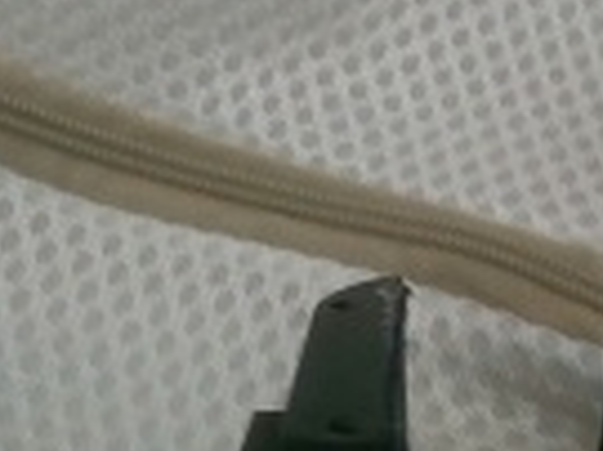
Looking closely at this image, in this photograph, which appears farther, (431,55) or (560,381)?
(431,55)

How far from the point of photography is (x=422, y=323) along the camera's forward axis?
0.14 metres

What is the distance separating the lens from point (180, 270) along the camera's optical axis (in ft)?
0.50

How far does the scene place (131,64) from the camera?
166 mm

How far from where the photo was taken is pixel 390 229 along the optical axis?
0.498ft

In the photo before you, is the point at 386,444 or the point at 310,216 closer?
the point at 386,444

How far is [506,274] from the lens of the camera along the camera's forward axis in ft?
0.45

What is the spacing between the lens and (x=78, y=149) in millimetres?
164

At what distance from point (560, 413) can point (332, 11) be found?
0.08m

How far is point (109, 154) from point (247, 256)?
0.03 m

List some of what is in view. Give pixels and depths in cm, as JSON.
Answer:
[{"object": "zipper tape", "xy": [64, 131], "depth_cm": 16.4}]

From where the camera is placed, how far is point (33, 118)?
0.537 ft

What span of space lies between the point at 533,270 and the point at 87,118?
0.08 meters

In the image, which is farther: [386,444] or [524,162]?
[524,162]

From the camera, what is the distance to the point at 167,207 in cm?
15.9

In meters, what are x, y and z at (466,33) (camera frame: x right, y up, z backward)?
(0.028, 0.032, -0.166)

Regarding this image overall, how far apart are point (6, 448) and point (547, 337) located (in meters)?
0.08

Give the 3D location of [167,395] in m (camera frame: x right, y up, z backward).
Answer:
(-0.018, -0.024, -0.140)
